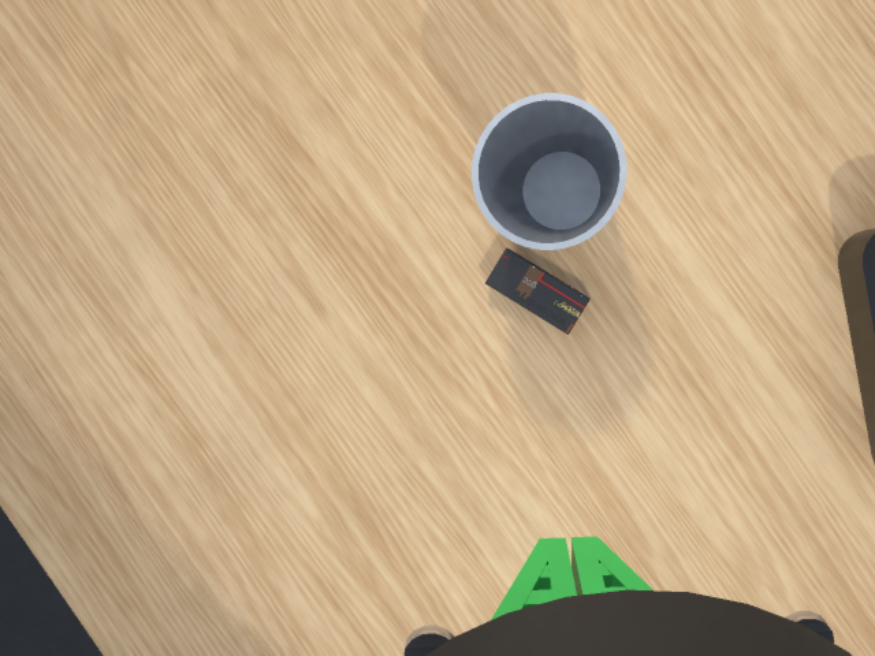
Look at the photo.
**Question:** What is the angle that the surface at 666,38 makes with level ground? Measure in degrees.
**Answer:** 0

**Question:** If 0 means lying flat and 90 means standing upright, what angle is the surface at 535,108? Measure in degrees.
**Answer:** 82

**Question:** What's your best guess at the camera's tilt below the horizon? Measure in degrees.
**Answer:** 77

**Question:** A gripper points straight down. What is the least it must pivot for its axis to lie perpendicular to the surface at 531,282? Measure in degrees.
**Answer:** 0

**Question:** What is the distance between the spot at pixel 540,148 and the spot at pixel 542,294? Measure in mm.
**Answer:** 76

